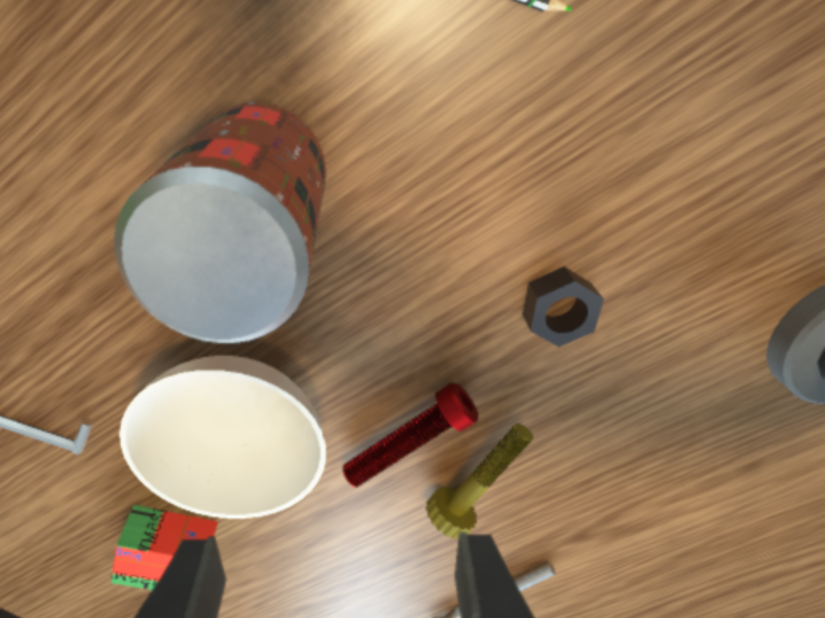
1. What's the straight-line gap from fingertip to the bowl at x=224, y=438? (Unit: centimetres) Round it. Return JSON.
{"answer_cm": 29}
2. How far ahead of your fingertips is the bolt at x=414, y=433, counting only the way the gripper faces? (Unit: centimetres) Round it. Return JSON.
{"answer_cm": 20}
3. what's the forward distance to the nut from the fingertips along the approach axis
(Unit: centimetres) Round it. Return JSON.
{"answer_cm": 21}
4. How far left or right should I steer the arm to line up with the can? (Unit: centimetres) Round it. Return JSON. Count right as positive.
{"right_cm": -4}
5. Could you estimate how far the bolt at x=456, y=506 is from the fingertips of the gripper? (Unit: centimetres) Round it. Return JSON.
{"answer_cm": 30}
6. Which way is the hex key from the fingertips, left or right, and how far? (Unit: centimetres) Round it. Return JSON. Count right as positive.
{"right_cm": -23}
